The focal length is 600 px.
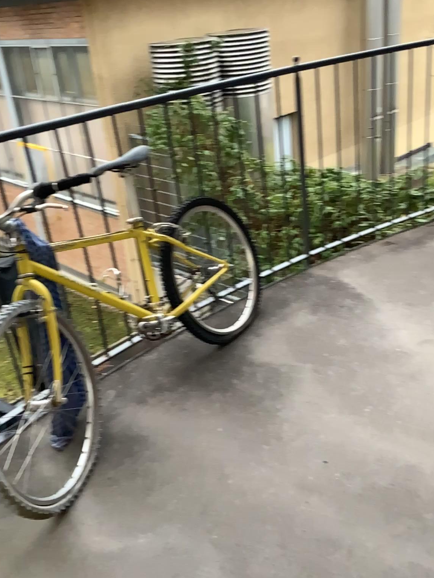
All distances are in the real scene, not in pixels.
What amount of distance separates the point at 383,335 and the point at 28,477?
4.84 ft

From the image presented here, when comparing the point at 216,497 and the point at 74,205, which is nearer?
the point at 216,497

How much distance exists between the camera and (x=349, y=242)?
3315 mm

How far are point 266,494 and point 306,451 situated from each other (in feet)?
0.72

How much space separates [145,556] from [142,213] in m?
1.34

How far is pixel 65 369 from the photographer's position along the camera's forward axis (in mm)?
2090

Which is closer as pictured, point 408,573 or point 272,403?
point 408,573

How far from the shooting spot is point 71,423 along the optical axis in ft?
7.03

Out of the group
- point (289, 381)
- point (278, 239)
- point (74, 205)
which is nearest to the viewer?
point (74, 205)

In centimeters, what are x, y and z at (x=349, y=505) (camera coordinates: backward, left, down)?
(-174, -38, 62)

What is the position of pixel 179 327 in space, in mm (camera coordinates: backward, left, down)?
(-2661, 166, 167)

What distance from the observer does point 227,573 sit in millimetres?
1588

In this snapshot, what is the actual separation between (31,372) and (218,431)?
66 centimetres

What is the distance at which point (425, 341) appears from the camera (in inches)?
96.3

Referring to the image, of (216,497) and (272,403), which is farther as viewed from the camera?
(272,403)

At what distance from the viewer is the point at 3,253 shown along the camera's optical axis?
1.88 metres

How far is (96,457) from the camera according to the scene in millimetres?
2023

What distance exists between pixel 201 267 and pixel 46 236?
0.85 metres

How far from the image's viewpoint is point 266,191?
2964mm

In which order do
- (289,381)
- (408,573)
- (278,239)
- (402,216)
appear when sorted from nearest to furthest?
(408,573), (289,381), (278,239), (402,216)

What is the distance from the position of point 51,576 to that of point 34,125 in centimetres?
138

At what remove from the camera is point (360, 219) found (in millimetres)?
3425

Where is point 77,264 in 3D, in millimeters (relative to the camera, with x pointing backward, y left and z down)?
(-2106, 488, -85)
